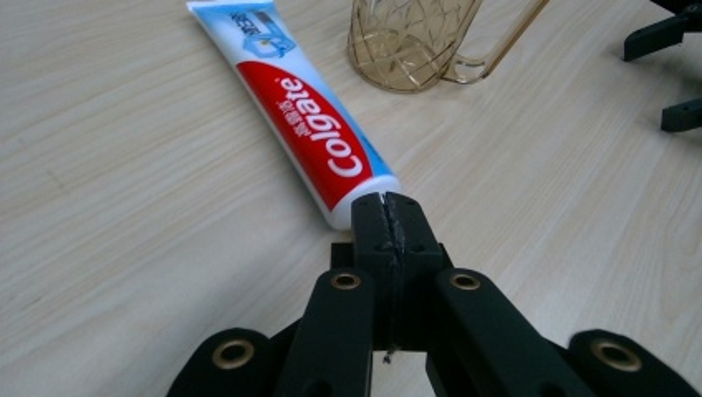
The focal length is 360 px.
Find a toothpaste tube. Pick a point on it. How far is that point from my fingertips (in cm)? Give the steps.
Where the fingertips would meet: pixel (381, 222), depth ≈ 11.4 cm
Toothpaste tube: pixel (345, 171), depth ≈ 15.5 cm
Ahead = object depth - fingertip depth = 15.5 - 11.4 = 4.1 cm
Right of the fingertips ≈ -1.2 cm
Down from the fingertips ≈ -1.9 cm
Distance = √(ahead² + right² + down²) = √(4.1² + (-1.2)² + (-1.9)²) = 4.7 cm
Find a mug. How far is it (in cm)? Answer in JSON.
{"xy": [408, 32], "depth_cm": 20.9}
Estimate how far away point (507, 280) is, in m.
0.183
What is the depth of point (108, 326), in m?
0.141
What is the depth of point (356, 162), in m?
0.157
